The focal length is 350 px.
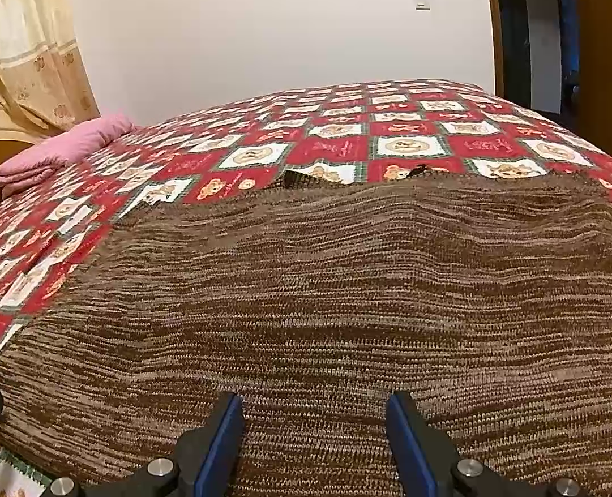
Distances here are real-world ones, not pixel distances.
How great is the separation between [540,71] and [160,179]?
4.22 m

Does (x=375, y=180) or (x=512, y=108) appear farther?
(x=512, y=108)

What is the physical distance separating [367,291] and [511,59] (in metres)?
4.06

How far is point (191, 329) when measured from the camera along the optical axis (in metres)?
0.15

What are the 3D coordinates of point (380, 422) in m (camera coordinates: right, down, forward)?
(0.025, 0.057, 0.103)

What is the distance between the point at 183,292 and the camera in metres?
0.18

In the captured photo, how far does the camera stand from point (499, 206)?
0.642ft

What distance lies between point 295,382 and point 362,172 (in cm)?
24.2

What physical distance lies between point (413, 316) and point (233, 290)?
3.45 inches

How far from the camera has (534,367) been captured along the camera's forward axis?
10.6 cm

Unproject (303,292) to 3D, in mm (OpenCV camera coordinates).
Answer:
(-1, 20, 158)

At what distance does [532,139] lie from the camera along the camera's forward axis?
374 millimetres

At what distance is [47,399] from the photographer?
0.420 feet

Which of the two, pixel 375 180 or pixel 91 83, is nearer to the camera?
pixel 375 180

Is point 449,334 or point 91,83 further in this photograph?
point 91,83

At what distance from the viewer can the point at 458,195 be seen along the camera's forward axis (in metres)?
0.20

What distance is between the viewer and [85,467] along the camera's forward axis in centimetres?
9.8

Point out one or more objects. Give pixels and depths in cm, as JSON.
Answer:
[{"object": "pink pillow", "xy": [65, 146], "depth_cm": 104.8}, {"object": "red patchwork quilt", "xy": [422, 146], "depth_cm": 37.0}]
